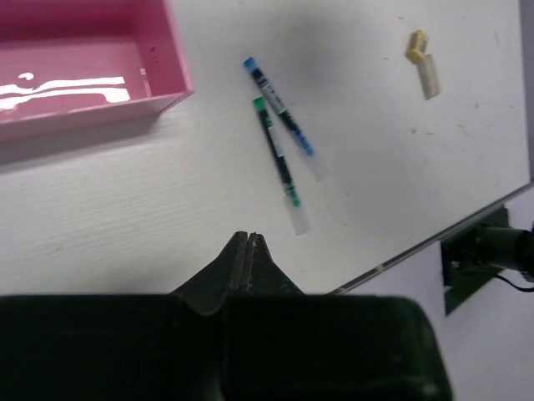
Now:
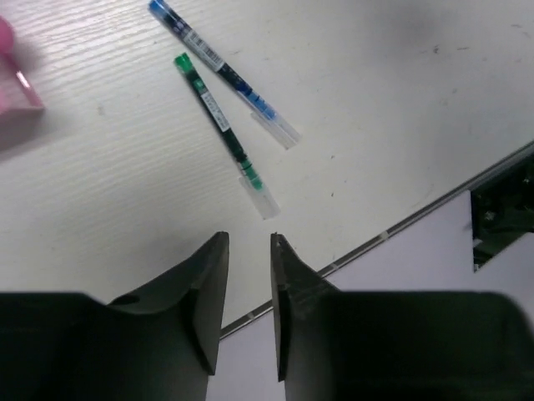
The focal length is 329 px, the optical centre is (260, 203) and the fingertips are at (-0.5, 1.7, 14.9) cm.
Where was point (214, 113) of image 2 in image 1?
[274, 142]
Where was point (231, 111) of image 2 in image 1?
[284, 144]
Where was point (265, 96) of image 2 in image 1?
[308, 138]
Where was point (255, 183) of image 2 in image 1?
[295, 202]
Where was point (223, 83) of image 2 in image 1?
[281, 123]
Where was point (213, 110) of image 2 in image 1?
[274, 140]
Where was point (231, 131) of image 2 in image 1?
[284, 158]
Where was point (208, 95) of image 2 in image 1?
[272, 128]
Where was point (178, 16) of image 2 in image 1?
[261, 73]
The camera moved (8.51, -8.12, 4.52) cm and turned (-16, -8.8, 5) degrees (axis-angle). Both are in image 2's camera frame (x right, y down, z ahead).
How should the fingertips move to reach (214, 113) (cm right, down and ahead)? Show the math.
Same point in image 1: (274, 142)
Lens distortion: small
Corrected for the turn = (274, 142) rotated by (16, 8.8, -5) degrees = (319, 33)
Parallax in x = 319 - 214 = 105 px
Pixels from centre = 319 - 260 = 59 px
Depth = (focal length · move right - pixels from centre · move ahead) / parallax = (329 · 8.51 - 59 · 4.52) / 105 = (2799.79 - 266.68) / 105 = 2533.11 / 105 = 24.1 cm
Right of the camera = (x - centre x) · depth / focal length = (214 - 260) · 24.1 / 329 = -3.4 cm
Down from the camera = (y - centre y) · depth / focal length = (113 - 203) · 24.1 / 329 = -6.6 cm
Offset = (right, down, depth) - fingertips = (-3.4, -6.6, 24.1) - (-0.5, 1.7, 14.9) = (-2.9, -8.3, 9.2) cm
Would closing now pinch that exact spot? no
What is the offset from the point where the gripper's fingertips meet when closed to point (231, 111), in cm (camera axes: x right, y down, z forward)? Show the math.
Same point in image 1: (284, 144)
Lens distortion: small
Corrected for the turn = (284, 144) rotated by (16, 8.8, -5) degrees = (331, 34)
Parallax in x = 331 - 231 = 100 px
Pixels from centre = 331 - 260 = 71 px
Depth = (focal length · move right - pixels from centre · move ahead) / parallax = (329 · 8.51 - 71 · 4.52) / 100 = (2799.79 - 320.92) / 100 = 2478.87 / 100 = 24.8 cm
Right of the camera = (x - centre x) · depth / focal length = (231 - 260) · 24.8 / 329 = -2.2 cm
Down from the camera = (y - centre y) · depth / focal length = (111 - 203) · 24.8 / 329 = -6.9 cm
Offset = (right, down, depth) - fingertips = (-2.2, -6.9, 24.8) - (-0.5, 1.7, 14.9) = (-1.7, -8.6, 9.9) cm
Would closing now pinch that exact spot? no
